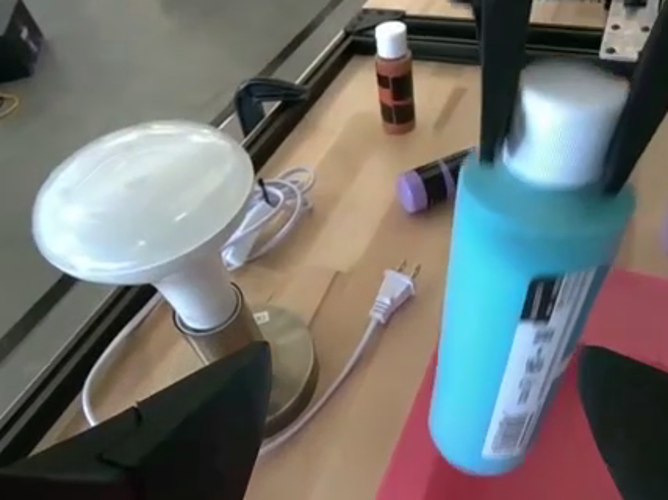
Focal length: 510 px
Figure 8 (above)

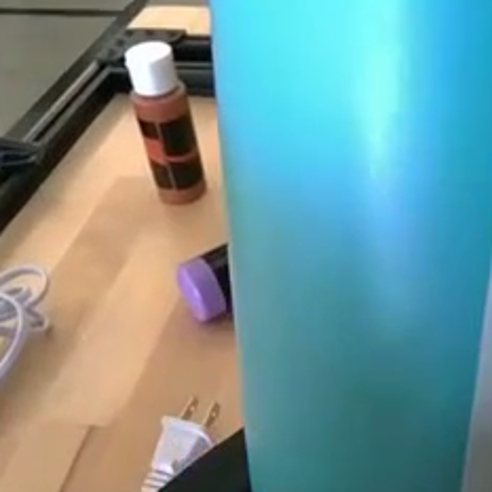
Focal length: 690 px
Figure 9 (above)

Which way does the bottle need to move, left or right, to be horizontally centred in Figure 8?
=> left
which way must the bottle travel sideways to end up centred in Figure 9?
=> right
